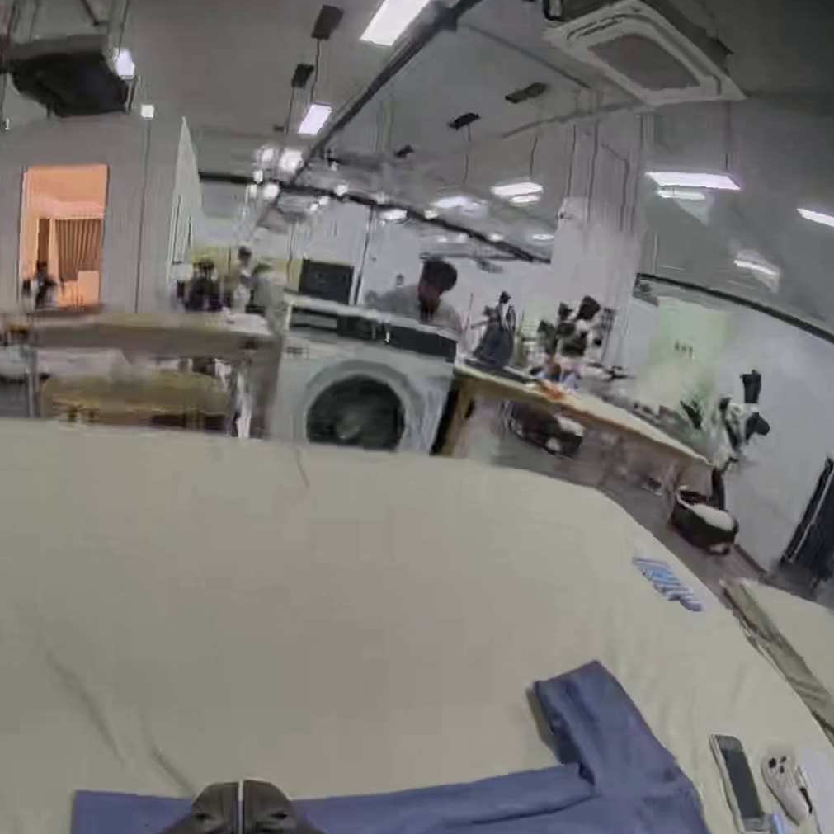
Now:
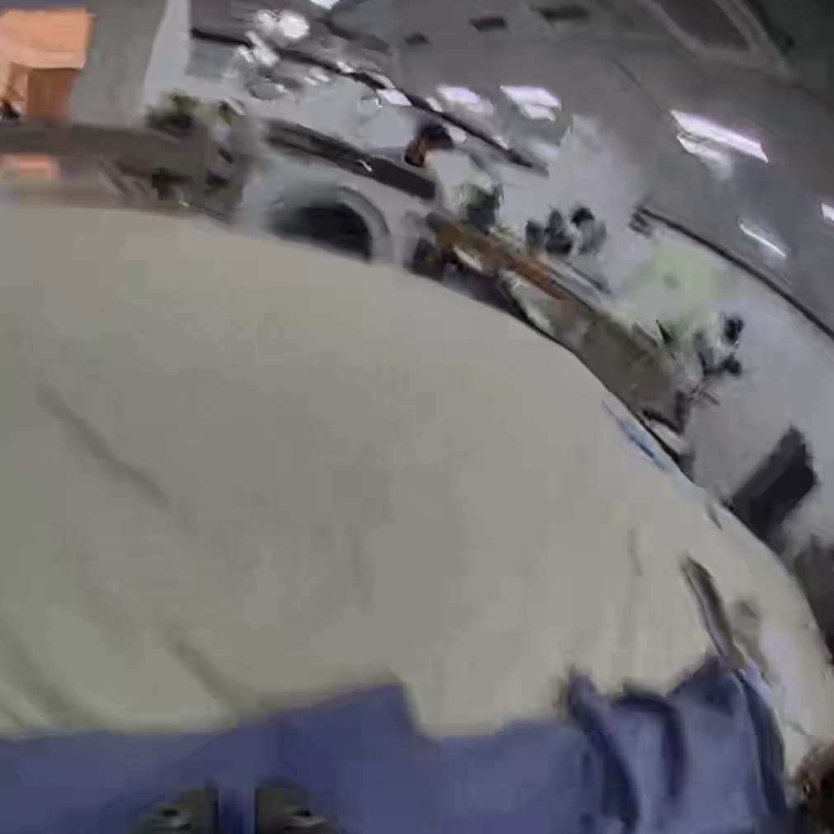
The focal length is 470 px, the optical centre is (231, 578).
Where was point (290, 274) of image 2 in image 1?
[336, 520]
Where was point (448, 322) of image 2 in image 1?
[481, 535]
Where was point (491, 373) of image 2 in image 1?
[521, 599]
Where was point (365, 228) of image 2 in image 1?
[394, 393]
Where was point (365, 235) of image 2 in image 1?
[394, 399]
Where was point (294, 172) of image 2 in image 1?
[320, 352]
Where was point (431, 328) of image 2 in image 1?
[466, 555]
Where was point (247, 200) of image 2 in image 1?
[282, 385]
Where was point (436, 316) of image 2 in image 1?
[470, 530]
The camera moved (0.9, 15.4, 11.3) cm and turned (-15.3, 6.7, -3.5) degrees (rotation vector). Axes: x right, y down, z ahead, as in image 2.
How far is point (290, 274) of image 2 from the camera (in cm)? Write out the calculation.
Match in image 1: (336, 520)
Lens distortion: too large to triangulate
Depth ≈ 56.3 cm
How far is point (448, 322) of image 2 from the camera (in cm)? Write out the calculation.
Match in image 1: (481, 535)
Lens distortion: too large to triangulate
Depth ≈ 61.5 cm
